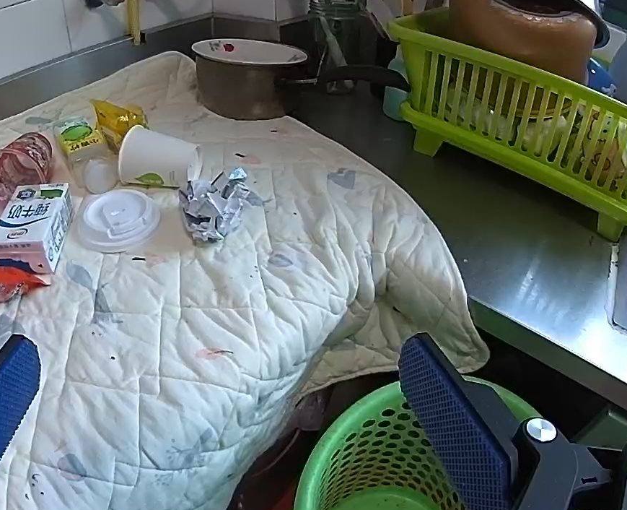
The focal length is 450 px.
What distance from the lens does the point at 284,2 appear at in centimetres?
71.6

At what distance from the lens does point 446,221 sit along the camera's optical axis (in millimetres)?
511

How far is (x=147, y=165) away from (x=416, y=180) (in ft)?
1.112

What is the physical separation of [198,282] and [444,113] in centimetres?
40.2

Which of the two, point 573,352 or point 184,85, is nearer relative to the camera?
point 573,352

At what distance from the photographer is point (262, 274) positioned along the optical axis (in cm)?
40.8

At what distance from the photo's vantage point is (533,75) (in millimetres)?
451

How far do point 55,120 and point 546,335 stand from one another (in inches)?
28.04

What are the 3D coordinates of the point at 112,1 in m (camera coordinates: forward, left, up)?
(0.532, 0.284, 0.378)

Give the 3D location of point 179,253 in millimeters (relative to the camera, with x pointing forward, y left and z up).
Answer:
(423, 131, 1)

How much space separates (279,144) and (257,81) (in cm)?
10.5

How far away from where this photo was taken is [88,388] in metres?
0.298

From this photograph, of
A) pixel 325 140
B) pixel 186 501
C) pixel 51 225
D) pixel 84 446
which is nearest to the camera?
pixel 84 446

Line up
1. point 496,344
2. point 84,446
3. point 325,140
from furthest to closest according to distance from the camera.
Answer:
point 325,140
point 496,344
point 84,446

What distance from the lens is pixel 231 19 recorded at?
756mm

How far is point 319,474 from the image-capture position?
1.124 ft

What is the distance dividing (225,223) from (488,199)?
34.7 cm

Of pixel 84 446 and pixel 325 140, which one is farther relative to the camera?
pixel 325 140

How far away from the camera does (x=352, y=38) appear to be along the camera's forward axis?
729 mm

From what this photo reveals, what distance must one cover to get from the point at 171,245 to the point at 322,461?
0.831 ft

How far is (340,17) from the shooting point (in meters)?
0.691

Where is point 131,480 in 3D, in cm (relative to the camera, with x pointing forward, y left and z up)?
(26.5, 11.7, -16.2)
